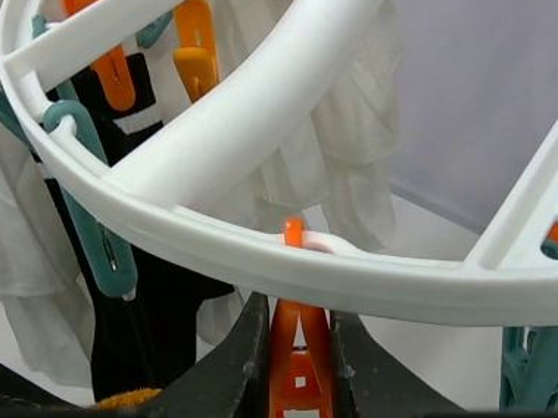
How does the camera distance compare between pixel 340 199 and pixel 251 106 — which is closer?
pixel 251 106

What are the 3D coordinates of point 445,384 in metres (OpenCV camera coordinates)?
(0.180, 0.190, 0.605)

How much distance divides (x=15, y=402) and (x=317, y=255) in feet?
0.385

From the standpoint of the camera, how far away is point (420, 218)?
803 mm

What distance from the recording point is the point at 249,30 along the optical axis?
1.143 feet

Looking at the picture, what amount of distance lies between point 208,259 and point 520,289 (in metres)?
0.062

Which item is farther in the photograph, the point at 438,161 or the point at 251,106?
the point at 438,161

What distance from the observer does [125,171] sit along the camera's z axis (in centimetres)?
13.8

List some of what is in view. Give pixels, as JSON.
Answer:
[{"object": "ring", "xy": [429, 277]}]

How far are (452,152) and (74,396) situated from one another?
550 millimetres

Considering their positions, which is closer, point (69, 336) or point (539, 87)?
point (69, 336)

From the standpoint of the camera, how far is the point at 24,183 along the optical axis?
0.339 metres

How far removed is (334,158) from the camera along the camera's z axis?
43.9 cm

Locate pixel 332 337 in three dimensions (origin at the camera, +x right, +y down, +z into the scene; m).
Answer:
(0.011, 0.027, 0.117)

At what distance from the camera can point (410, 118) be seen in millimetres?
785

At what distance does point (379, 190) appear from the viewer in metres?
0.475

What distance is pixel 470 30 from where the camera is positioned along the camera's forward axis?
66.0 centimetres

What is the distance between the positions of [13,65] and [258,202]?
0.798ft
